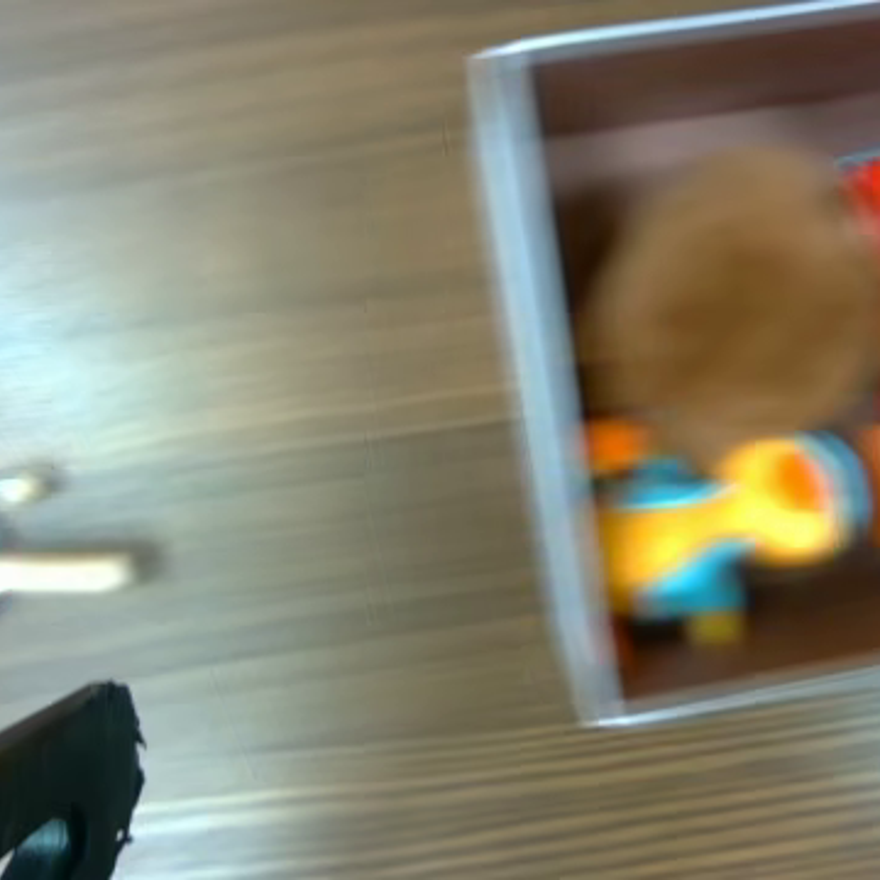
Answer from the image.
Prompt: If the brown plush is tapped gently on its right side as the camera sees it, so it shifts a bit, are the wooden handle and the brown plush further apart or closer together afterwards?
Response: Closer together.

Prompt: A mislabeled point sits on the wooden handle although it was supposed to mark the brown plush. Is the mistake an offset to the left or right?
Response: Left.

